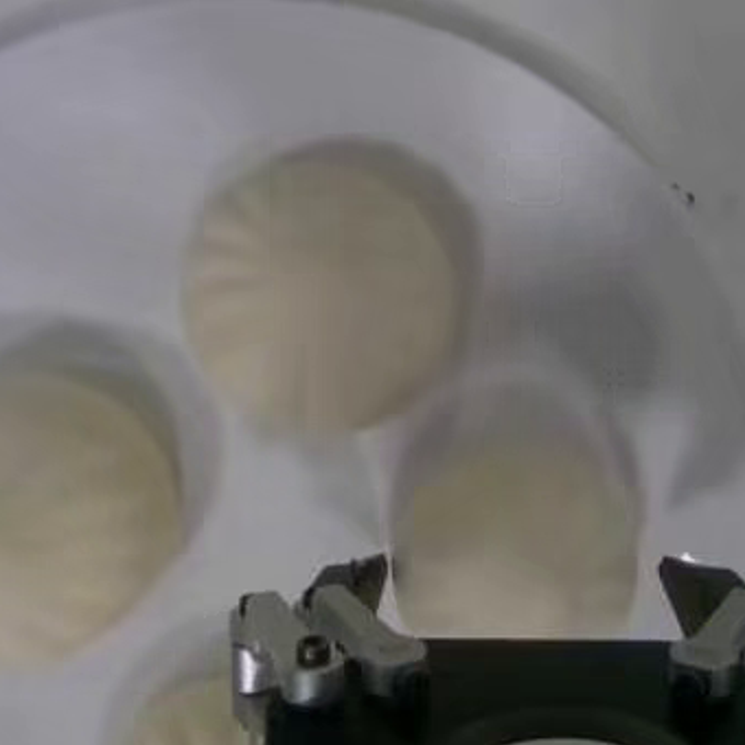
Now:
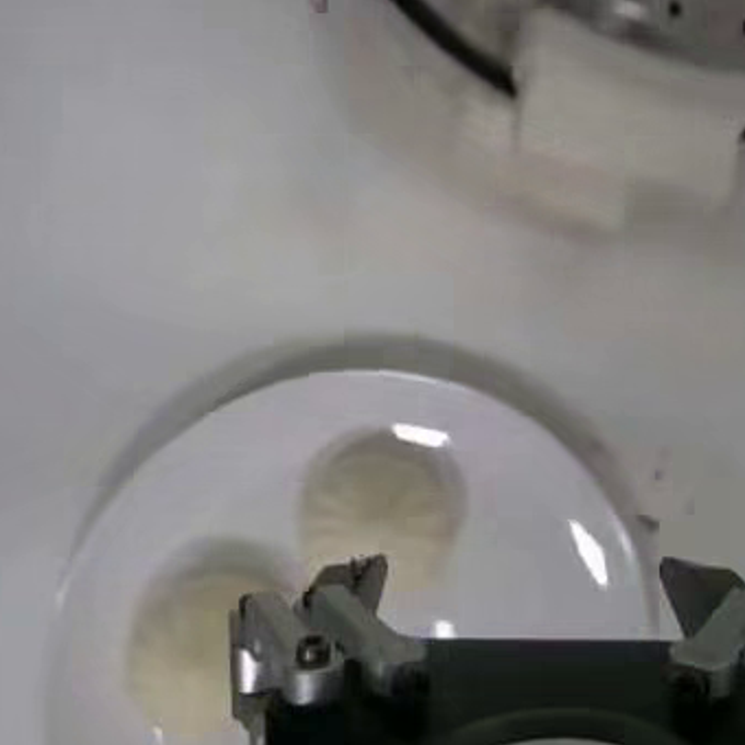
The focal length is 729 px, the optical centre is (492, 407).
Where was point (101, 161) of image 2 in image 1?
out of view
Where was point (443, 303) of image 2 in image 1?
out of view
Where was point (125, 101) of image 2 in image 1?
out of view
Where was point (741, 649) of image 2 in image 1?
on the gripper
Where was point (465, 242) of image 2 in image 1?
out of view
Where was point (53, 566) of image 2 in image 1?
out of view
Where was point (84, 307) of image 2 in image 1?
out of view
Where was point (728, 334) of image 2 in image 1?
out of view
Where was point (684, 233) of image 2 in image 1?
out of view
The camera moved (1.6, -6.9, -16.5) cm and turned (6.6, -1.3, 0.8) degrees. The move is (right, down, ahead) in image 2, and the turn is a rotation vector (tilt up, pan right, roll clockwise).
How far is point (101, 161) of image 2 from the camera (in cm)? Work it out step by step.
Same point in image 1: out of view, so can't triangulate
Depth by eye ≈ 39.0 cm
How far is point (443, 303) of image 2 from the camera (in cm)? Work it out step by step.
Same point in image 1: out of view, so can't triangulate
Depth by eye ≈ 42.2 cm
